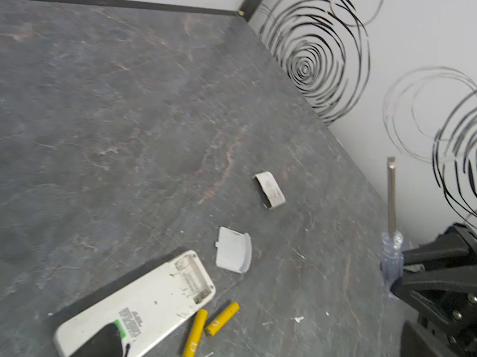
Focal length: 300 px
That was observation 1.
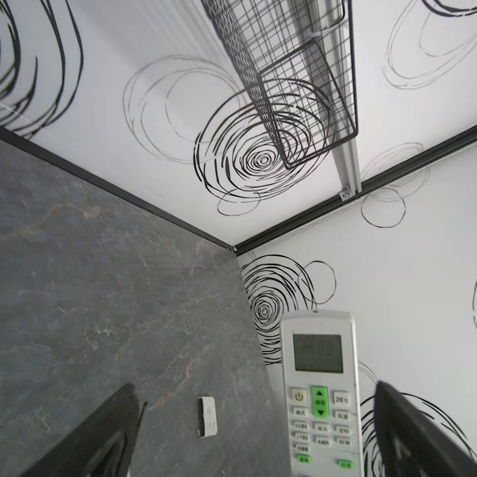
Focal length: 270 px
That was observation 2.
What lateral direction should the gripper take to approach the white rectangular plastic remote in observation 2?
Right.
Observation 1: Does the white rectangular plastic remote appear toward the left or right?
Left.
